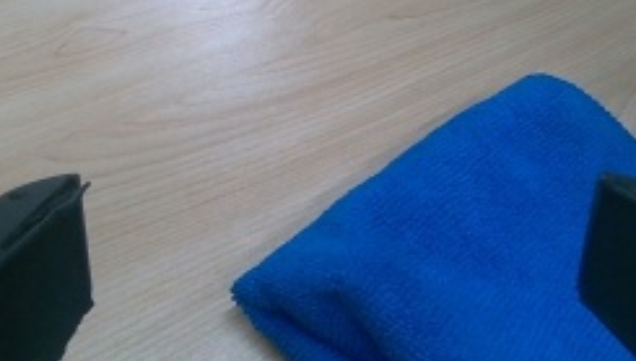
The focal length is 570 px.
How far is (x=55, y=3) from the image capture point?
0.243 m

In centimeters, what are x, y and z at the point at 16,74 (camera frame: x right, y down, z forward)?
(-12.0, -4.2, 21.4)

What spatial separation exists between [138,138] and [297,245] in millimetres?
80

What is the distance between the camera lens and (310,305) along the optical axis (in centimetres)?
15.2

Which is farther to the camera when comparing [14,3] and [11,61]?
[14,3]

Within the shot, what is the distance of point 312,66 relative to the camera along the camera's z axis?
245 millimetres

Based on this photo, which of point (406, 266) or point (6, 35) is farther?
point (6, 35)

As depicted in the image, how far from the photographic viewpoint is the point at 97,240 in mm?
176

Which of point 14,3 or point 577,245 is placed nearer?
point 577,245

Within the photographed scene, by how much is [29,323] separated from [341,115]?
0.170 metres

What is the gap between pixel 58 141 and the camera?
0.197 m

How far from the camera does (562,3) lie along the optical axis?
0.309 meters

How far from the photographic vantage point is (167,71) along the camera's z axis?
9.01 inches

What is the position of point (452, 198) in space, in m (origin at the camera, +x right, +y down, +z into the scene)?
(0.042, 0.006, 0.183)

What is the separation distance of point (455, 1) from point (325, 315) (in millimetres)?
204

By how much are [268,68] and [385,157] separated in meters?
0.064

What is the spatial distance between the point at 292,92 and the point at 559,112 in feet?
0.332

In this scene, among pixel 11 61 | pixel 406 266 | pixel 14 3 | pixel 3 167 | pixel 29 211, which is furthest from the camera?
pixel 14 3

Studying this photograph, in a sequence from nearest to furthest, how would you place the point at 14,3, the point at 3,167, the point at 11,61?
the point at 3,167
the point at 11,61
the point at 14,3

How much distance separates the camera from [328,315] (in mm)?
151

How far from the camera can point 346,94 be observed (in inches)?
9.36

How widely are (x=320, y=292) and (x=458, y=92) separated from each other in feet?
0.441

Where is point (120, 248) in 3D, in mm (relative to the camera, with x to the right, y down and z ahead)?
(-63, 22, 176)
